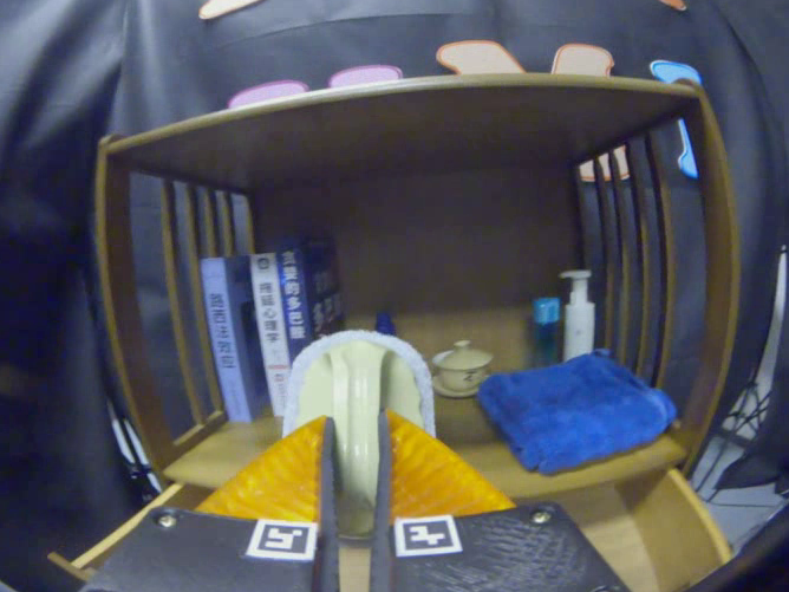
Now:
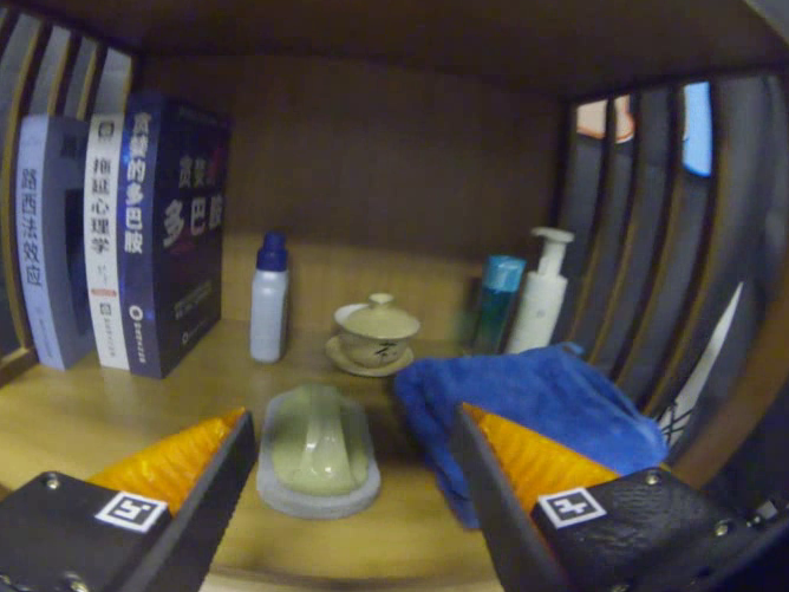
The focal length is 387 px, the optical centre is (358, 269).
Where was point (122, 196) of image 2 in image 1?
[284, 305]
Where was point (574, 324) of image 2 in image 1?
[607, 333]
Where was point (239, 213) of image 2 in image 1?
[352, 301]
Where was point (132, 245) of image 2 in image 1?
[296, 334]
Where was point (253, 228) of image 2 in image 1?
[365, 310]
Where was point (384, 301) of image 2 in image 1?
[465, 345]
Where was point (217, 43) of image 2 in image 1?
[306, 181]
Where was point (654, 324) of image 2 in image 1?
[649, 323]
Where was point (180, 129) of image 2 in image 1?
[310, 255]
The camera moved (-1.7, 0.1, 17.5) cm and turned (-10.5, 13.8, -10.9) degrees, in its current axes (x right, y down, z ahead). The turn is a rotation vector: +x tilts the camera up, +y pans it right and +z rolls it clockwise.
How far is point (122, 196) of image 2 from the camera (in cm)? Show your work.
In image 1: (284, 305)
Lens distortion: too large to triangulate
Estimated depth ≈ 25.1 cm
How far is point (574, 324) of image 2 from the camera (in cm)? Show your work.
In image 1: (607, 333)
Lens distortion: too large to triangulate
Estimated depth ≈ 35.3 cm
